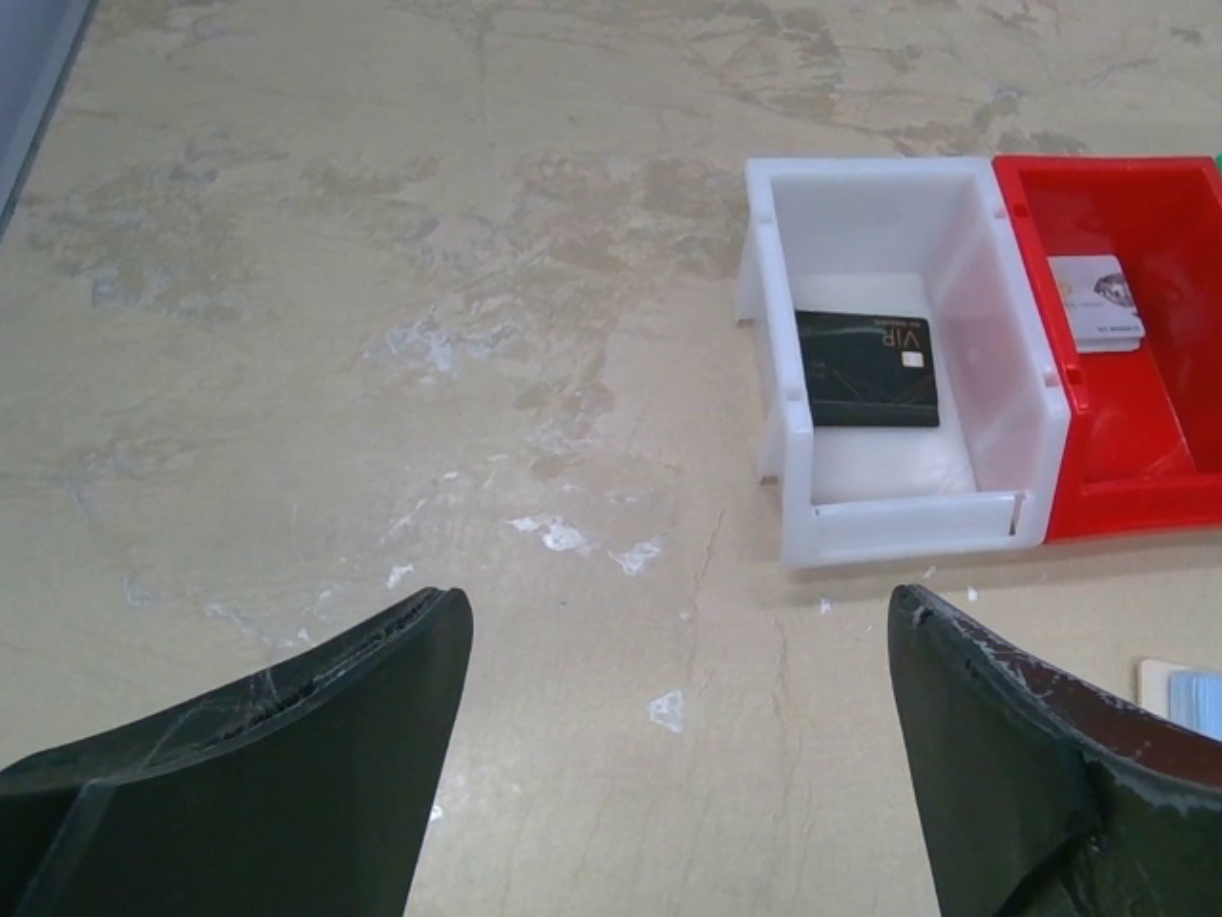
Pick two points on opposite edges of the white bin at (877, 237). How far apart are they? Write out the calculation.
True span ≈ 18.4 cm
Edges: (884, 162), (921, 556)
Span in the image = √((921 - 884)² + (556 - 162)²) = 396 px
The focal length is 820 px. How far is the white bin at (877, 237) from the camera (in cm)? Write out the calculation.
Depth = focal length × true span / span in the image = 820 × 18.4 / 396 = 38.1 cm
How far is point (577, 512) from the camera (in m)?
0.38
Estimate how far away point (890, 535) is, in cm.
35.1
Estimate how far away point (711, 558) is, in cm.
38.0
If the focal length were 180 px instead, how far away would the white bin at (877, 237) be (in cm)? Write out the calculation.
Depth = focal length × true span / span in the image = 180 × 18.4 / 396 = 8.4 cm
